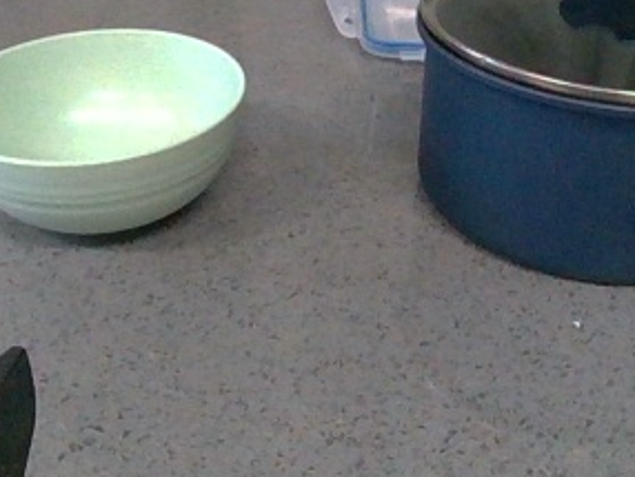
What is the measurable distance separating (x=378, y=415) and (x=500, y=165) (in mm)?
115

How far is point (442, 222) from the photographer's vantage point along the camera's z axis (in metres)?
0.403

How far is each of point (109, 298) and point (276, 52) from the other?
25.6cm

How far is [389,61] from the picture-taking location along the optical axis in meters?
0.550

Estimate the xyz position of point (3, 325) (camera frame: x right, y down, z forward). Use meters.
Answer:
(-0.122, 0.033, 0.344)

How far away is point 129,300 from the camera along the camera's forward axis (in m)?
0.355

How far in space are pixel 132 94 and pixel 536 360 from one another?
24.2cm

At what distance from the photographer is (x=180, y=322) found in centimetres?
34.6

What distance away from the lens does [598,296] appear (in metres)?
0.361

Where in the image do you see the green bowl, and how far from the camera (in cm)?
(94, 125), 44.5 cm

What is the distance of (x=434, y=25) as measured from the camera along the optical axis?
1.196 ft

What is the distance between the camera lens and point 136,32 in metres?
0.440

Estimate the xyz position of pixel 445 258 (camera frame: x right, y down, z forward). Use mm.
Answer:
(54, 8, 381)

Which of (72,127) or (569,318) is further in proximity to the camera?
(72,127)

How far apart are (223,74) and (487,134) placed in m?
0.132

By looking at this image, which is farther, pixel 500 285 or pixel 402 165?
pixel 402 165

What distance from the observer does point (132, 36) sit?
0.440 meters

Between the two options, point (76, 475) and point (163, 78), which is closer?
point (76, 475)

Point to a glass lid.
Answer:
[627, 25]
